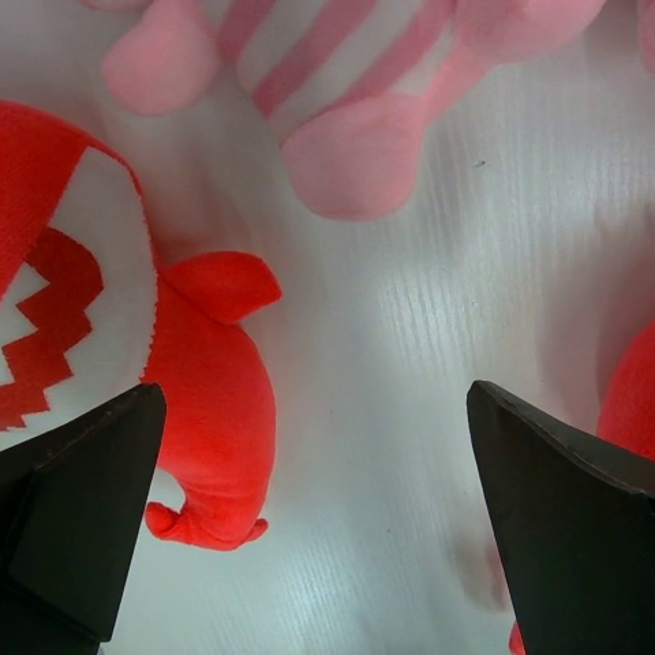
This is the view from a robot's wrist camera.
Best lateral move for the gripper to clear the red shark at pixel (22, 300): right.
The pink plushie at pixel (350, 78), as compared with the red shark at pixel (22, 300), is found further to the right in the image.
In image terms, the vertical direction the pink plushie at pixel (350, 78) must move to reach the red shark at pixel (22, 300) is down.
